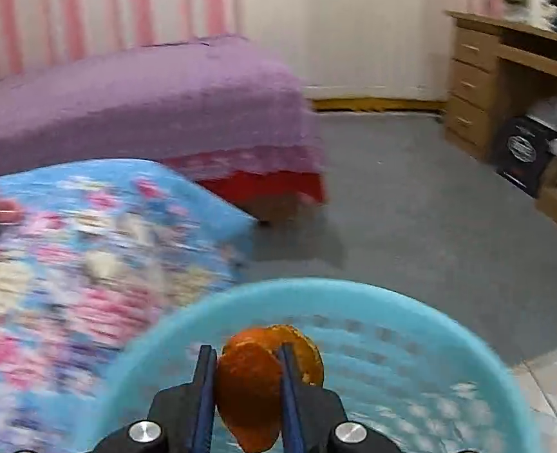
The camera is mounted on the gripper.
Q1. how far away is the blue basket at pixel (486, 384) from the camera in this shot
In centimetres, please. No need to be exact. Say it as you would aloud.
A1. twenty-one centimetres

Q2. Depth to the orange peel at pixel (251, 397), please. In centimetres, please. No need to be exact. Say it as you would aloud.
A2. eleven centimetres

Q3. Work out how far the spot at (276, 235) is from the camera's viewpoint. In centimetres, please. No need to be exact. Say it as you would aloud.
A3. one hundred twenty-seven centimetres

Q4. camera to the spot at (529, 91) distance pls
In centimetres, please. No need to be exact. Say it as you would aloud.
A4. one hundred sixty-one centimetres

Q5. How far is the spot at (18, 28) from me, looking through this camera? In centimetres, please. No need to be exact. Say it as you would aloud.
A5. two hundred twenty-seven centimetres

